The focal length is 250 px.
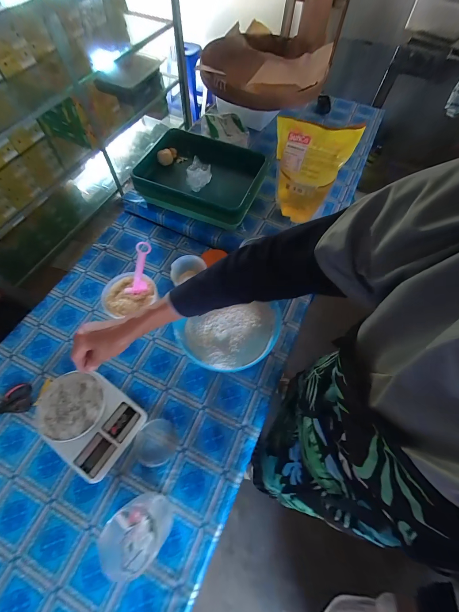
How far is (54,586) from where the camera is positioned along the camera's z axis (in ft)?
1.470

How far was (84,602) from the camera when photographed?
44.1 centimetres

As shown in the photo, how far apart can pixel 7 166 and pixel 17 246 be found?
1.138 ft

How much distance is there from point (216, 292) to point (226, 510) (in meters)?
0.450

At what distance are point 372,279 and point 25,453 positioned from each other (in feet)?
2.403

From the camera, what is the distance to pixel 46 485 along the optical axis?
51.4 cm

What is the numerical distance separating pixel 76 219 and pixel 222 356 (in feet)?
4.230

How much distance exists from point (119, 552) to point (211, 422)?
0.837 feet

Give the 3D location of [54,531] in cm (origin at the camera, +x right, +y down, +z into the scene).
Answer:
(-33.9, 43.5, 48.3)

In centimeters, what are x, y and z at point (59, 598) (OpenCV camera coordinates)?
(-29.9, 51.6, 44.1)

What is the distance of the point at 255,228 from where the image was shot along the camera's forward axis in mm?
776

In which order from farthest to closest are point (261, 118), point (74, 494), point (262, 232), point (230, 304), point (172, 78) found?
point (172, 78), point (261, 118), point (262, 232), point (74, 494), point (230, 304)

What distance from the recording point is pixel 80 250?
4.719 feet

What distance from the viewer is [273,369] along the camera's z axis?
0.629 m

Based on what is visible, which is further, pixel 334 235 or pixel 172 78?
pixel 172 78

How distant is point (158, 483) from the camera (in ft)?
1.720

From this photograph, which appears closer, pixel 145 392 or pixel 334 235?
pixel 334 235

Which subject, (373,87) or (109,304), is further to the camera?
(373,87)

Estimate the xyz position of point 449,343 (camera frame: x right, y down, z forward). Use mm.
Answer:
(139, 24, 158)

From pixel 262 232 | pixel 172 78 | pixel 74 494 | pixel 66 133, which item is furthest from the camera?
pixel 172 78

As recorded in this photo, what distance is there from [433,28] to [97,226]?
6.357 feet

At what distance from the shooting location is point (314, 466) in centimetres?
48.3

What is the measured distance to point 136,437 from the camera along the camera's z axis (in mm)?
551
